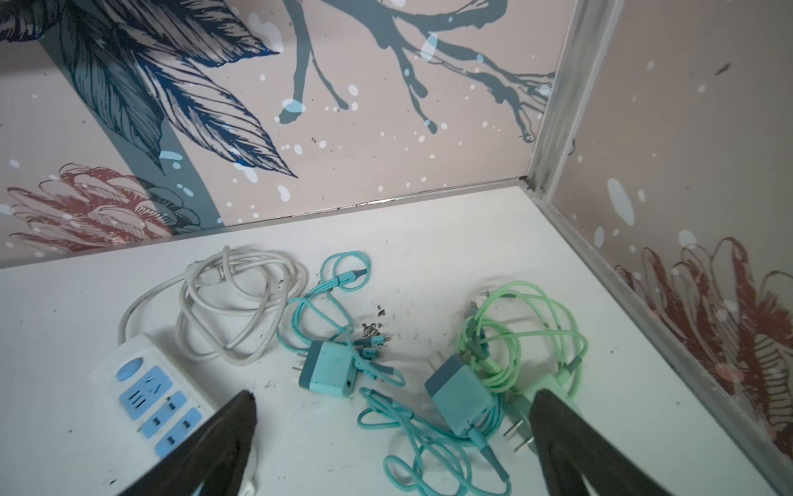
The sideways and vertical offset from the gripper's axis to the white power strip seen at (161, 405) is 205 mm left and 142 mm down.
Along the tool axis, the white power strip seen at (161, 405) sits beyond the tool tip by 99 mm.
